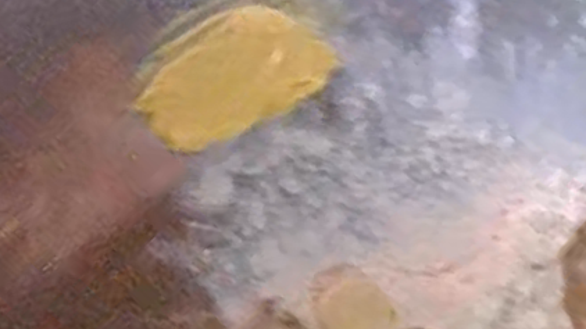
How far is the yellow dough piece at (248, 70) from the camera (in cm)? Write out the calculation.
Edge pixels: (144, 120), (317, 33)
Real span ≈ 14.8 cm
Span in the image = √((317 − 144)² + (120 − 33)²) = 194 px
Focal length ≈ 850 px
Distance from the camera = focal length × real span ÷ span in the image = 850 × 14.8 ÷ 194 = 64.8 cm
